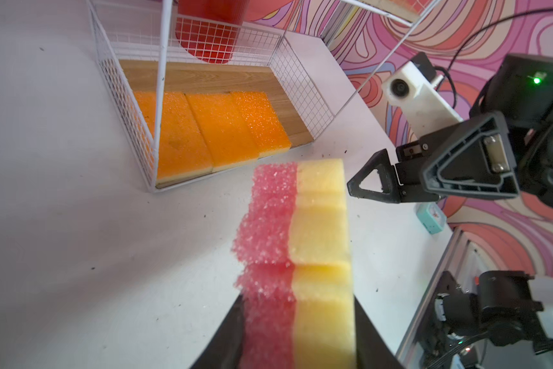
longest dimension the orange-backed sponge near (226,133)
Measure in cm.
My estimate is 11.7 centimeters.
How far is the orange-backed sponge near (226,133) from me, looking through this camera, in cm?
The depth is 31.3 centimeters.
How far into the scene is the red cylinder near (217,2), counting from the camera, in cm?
Depth: 33.3 centimeters.
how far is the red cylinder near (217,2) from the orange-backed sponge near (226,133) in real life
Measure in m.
Around 0.195 meters, point to point.
